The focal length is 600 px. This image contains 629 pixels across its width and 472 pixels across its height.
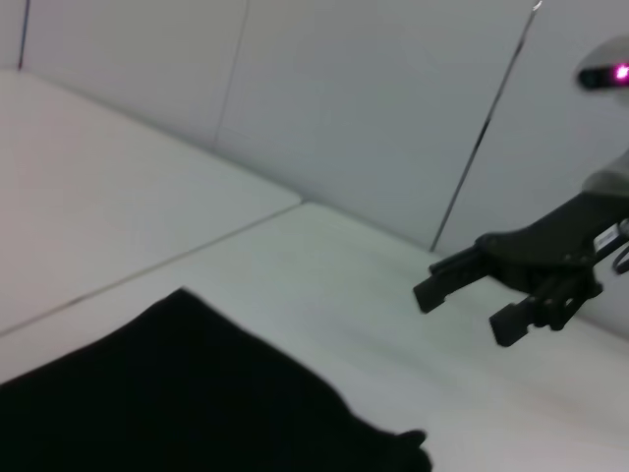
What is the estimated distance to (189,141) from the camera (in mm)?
982

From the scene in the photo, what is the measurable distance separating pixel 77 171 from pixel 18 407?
0.419 m

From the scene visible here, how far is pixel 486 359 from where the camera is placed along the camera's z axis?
623 millimetres

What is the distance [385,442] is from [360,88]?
1.858 feet

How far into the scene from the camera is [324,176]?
0.917 metres

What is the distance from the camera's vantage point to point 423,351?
59.7 cm

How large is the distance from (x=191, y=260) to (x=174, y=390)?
0.220 meters

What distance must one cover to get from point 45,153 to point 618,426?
0.704m

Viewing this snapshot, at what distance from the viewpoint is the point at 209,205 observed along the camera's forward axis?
77.0 centimetres

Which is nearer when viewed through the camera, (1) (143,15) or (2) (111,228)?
(2) (111,228)

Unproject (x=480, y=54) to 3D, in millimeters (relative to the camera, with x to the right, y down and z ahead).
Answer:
(226, -244, 796)

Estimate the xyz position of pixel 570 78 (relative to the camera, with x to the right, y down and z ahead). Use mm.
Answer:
(332, -205, 765)

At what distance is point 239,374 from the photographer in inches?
17.79

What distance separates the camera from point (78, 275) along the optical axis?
0.522 meters

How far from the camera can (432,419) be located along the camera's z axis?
0.496 m

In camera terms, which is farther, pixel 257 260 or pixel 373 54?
pixel 373 54

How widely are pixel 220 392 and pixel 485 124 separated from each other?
560 millimetres

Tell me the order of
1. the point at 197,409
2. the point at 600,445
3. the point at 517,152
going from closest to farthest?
the point at 197,409, the point at 600,445, the point at 517,152

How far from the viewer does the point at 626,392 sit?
0.650m

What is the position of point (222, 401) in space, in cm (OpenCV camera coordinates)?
(-6.0, 11.3, 42.0)

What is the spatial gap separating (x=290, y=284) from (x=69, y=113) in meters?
0.502

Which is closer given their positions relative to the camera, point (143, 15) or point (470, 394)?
point (470, 394)

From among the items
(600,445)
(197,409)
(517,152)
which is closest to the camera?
(197,409)
